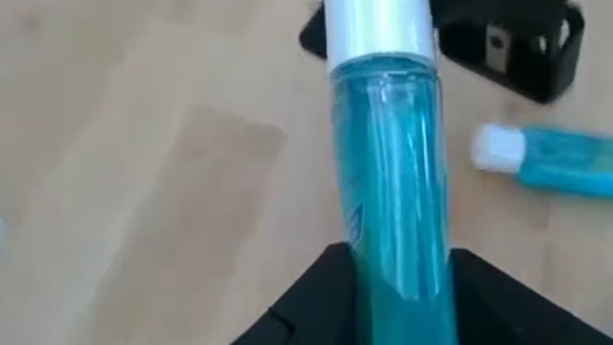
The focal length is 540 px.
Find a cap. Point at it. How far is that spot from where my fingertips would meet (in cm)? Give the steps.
Where the fingertips would meet: at (402, 267), depth: about 11.0 cm
Cap: at (378, 17), depth: about 10.3 cm
Forward = object depth - fingertip depth = 10.3 - 11.0 = -0.7 cm
Right of the fingertips: about -0.5 cm
Down from the fingertips: about -4.9 cm
Straight-line distance = sqrt(forward^2 + right^2 + down^2) = sqrt((-0.7)^2 + (-0.5)^2 + (-4.9)^2) = 5.0 cm
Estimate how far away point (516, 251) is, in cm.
25.9
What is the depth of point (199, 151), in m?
0.257
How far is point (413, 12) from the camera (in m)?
0.106
